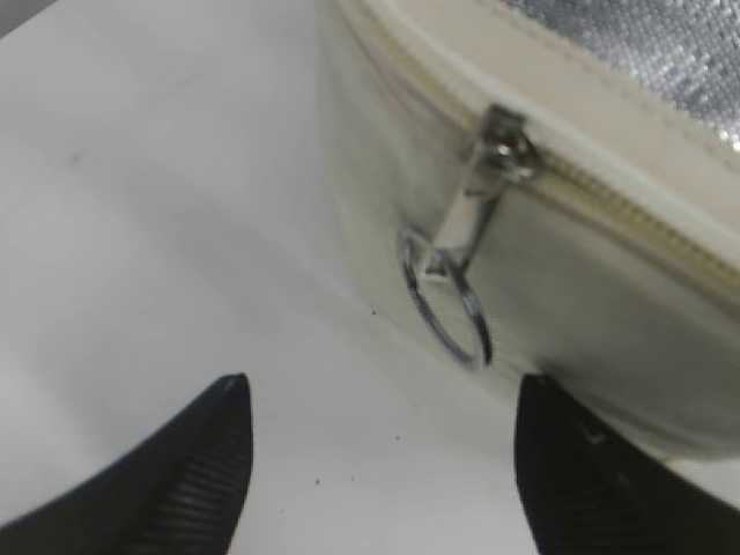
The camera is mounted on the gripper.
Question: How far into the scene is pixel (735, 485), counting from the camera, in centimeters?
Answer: 16.8 centimeters.

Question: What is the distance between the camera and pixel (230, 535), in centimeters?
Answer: 10.7 centimeters.

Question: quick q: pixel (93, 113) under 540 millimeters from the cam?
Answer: Yes.

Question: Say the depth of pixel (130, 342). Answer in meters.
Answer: 0.187 meters.

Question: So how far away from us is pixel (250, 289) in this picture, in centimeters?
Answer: 19.5 centimeters.

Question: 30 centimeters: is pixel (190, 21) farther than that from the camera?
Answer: No.

